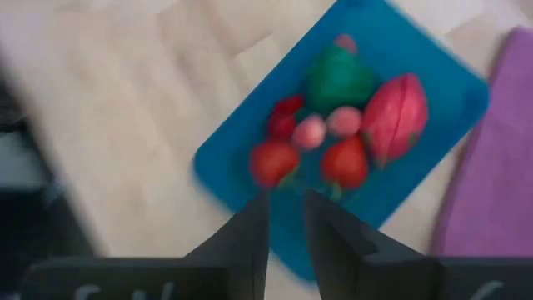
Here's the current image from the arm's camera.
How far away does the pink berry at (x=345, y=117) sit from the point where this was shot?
Roughly 22.3 centimeters.
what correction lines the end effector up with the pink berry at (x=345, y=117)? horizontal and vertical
5.6 centimeters to the right, then 0.4 centimeters up.
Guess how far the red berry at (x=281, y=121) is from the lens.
Roughly 22.8 centimeters.
